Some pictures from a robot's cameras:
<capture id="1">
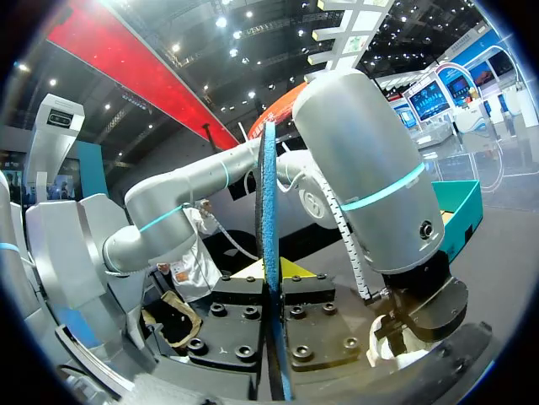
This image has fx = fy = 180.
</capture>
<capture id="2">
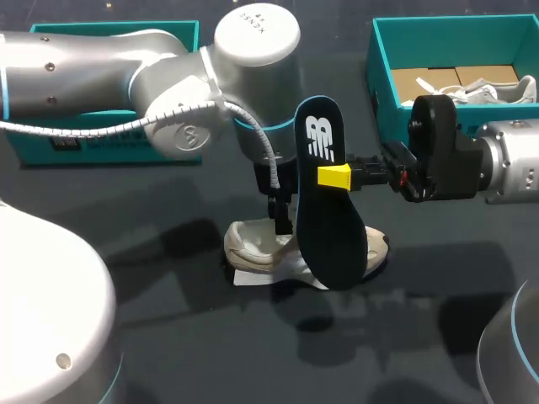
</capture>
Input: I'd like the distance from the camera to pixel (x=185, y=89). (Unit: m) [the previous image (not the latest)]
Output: Pixel (x=185, y=89) appears at a camera distance of 4.35 meters.
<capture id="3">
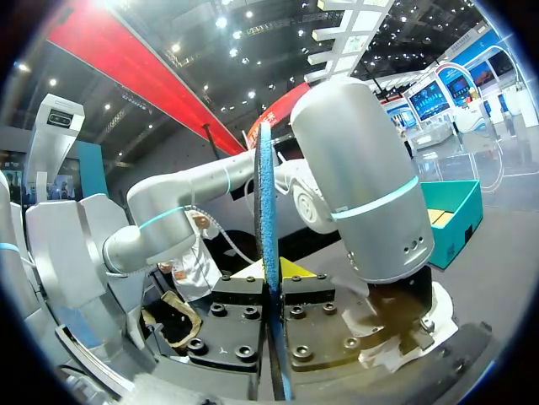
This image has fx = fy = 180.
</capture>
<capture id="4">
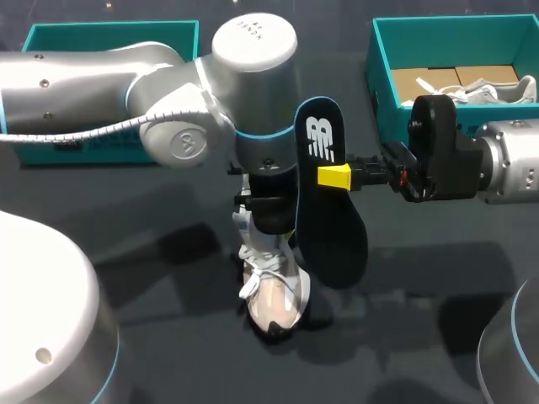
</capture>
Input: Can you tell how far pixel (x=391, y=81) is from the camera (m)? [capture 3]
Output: Pixel (x=391, y=81) has a depth from the camera of 5.47 meters.
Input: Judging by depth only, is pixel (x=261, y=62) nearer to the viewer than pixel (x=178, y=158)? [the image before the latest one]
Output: yep
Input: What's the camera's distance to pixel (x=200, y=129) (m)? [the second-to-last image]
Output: Along the camera's viewing axis, pixel (x=200, y=129) is 6.03 meters out.
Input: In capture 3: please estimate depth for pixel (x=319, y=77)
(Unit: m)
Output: Looking through the camera, pixel (x=319, y=77) is about 5.90 meters away.
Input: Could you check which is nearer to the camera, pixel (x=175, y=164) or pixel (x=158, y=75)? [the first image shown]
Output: Between pixel (x=158, y=75) and pixel (x=175, y=164), the nearer to the camera turns out to be pixel (x=158, y=75).
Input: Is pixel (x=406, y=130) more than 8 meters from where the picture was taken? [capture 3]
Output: nope
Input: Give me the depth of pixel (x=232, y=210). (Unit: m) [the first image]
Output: Pixel (x=232, y=210) is at a depth of 2.65 meters.
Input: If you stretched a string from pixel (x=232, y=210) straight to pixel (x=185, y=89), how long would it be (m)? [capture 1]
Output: Taking depth into account, pixel (x=232, y=210) and pixel (x=185, y=89) are 4.41 meters apart.
